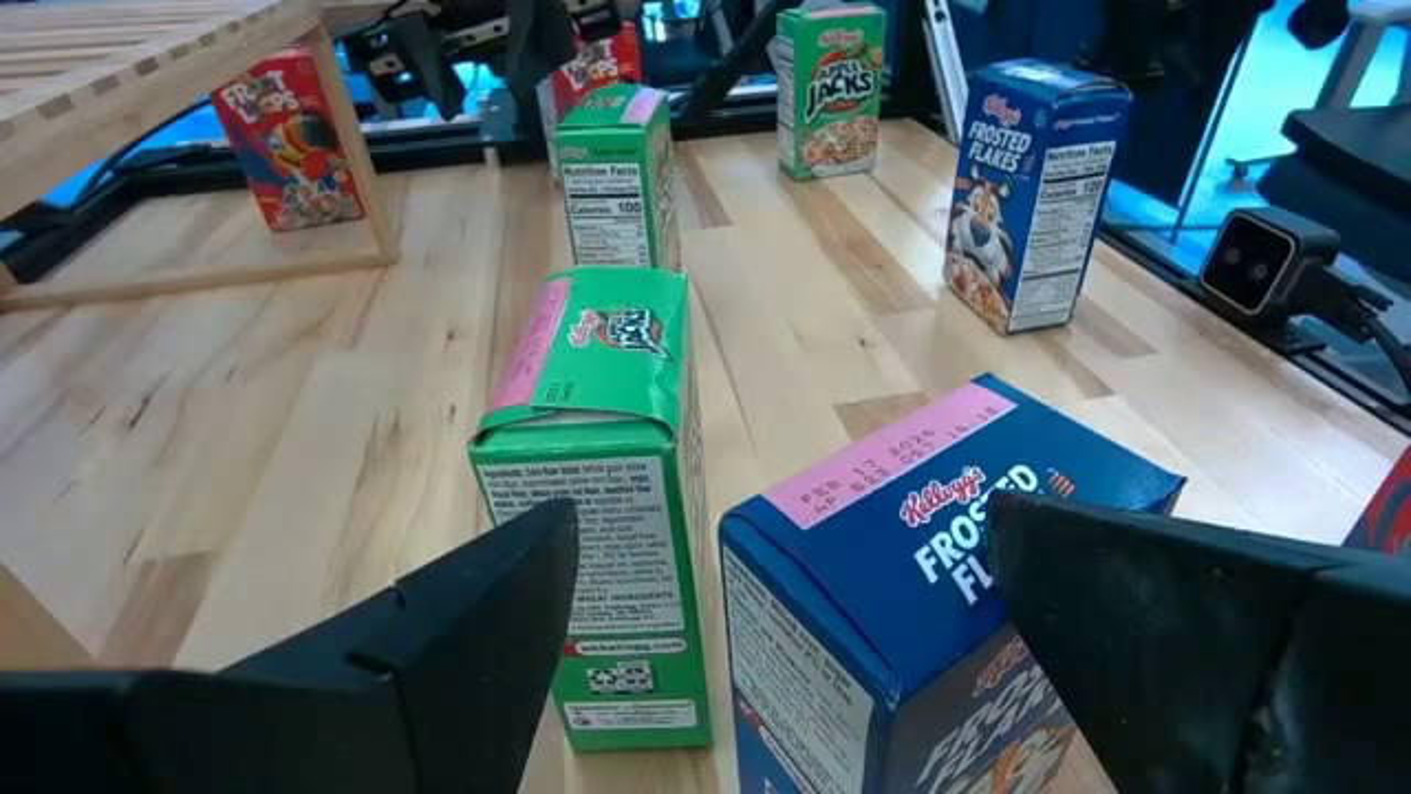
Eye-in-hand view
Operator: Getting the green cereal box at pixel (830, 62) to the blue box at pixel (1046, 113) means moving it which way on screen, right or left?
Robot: right
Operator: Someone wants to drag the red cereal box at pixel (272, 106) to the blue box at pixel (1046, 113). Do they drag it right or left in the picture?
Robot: right
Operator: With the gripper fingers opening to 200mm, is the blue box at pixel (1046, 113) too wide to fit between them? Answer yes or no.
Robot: no
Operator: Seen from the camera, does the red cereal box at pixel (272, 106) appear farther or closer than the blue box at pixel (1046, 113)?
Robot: farther
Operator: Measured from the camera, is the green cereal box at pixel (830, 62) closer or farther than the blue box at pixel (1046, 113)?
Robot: farther
